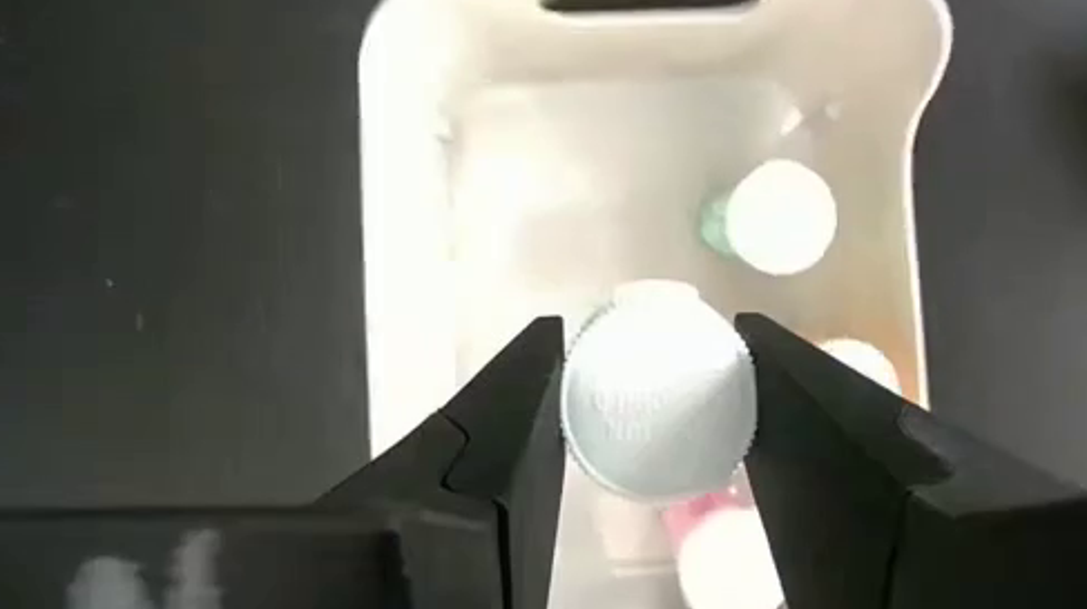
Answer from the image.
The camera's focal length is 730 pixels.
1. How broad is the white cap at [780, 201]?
around 0.029 m
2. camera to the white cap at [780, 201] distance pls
around 0.179 m
